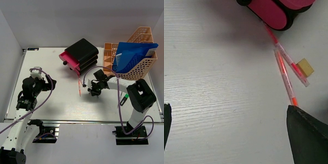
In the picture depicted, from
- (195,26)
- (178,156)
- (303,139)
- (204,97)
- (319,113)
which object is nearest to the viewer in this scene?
(303,139)

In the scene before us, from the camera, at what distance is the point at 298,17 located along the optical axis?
18.47 inches

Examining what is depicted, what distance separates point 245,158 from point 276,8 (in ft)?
0.846

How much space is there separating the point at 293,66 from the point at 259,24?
105 mm

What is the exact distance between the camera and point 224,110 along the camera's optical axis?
1.140ft

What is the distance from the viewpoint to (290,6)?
0.328 metres

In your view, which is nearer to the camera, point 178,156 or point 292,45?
point 178,156

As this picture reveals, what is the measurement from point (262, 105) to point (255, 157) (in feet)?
0.286

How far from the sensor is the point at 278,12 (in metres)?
0.385

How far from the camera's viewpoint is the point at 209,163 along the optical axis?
12.39 inches

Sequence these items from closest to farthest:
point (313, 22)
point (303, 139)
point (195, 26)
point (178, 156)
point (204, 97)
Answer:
point (303, 139)
point (178, 156)
point (204, 97)
point (195, 26)
point (313, 22)

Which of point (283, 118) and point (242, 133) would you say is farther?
point (283, 118)

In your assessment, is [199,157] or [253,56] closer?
[199,157]

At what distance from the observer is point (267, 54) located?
1.351ft

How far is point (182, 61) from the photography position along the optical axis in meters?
0.349

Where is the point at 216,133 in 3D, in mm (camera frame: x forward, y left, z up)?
(332, 45, -80)

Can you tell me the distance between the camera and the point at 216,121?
1.107 ft

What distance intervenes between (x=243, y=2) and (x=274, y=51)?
10.7cm

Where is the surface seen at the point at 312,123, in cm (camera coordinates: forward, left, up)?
(10.7, -3.2, -2.0)

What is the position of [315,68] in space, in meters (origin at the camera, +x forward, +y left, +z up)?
(0.441, -0.140, 0.026)

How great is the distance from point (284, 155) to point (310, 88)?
0.458 ft

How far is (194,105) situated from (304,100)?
203 mm

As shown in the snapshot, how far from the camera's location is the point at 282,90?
39.8cm
